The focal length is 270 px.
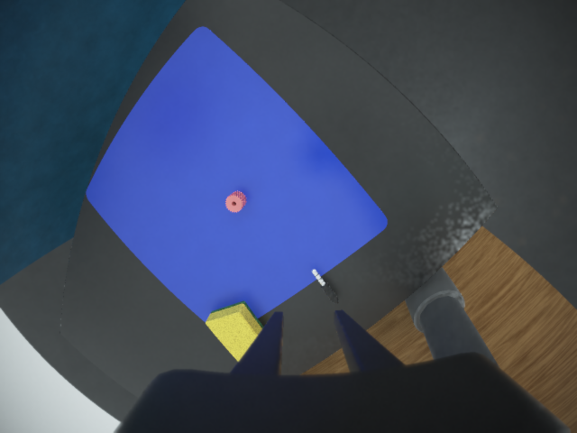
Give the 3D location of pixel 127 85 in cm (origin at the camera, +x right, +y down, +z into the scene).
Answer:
(-47.8, -38.9, 63.4)

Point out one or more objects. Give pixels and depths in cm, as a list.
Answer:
- sponge (234, 327): 39.0 cm
- plug (325, 288): 36.8 cm
- gear (235, 201): 33.1 cm

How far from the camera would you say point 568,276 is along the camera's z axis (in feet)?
3.62

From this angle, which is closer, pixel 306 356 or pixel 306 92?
pixel 306 92

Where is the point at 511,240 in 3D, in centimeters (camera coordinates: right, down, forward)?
(119.9, 12.8, 109.4)

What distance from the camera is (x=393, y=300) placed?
1.242ft

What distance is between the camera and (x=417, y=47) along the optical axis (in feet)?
2.87

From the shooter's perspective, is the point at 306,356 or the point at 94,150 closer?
the point at 306,356

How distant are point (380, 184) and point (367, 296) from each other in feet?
0.56

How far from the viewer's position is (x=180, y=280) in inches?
16.16

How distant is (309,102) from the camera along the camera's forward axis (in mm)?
300

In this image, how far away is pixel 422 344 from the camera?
1.711ft

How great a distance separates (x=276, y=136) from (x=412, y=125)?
0.17 metres

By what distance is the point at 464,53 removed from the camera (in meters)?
0.84

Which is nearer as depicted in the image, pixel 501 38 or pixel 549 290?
pixel 549 290

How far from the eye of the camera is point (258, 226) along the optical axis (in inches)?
14.18

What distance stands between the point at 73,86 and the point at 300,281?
667mm

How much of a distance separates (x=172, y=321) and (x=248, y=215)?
278mm
